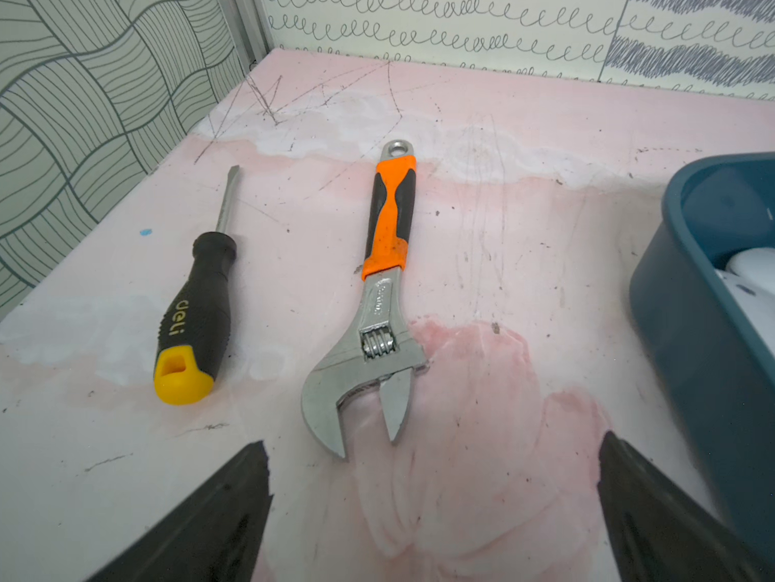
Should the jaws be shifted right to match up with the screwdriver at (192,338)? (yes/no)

No.

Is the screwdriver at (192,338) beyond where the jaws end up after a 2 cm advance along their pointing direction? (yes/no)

Yes.

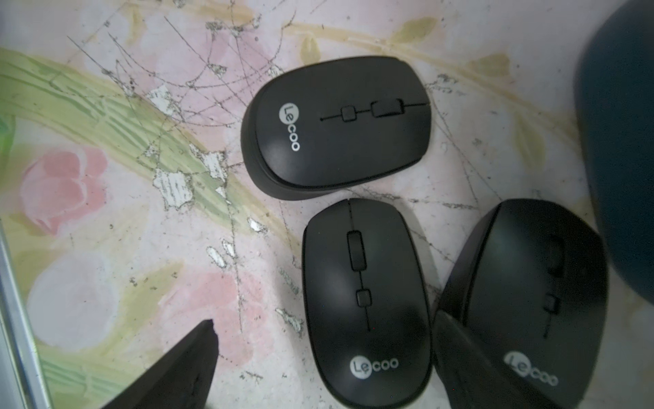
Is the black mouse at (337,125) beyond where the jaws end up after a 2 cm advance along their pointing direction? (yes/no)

Yes.

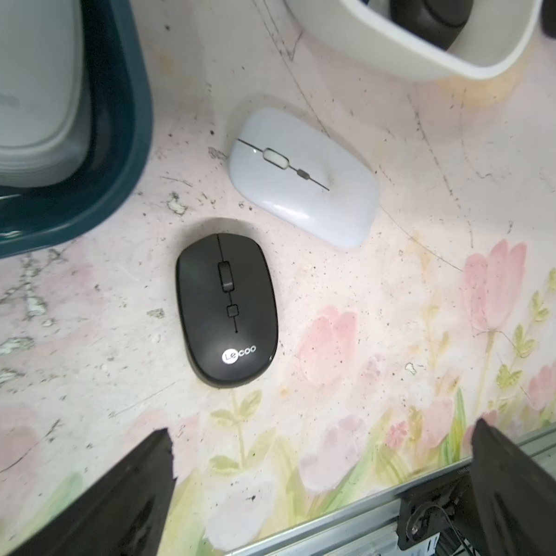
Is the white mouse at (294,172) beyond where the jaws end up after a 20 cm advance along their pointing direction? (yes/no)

No.

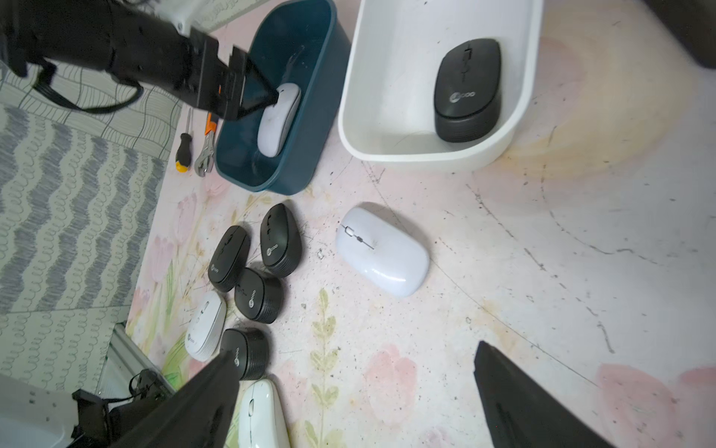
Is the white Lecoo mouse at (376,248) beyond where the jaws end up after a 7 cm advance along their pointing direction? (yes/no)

Yes.

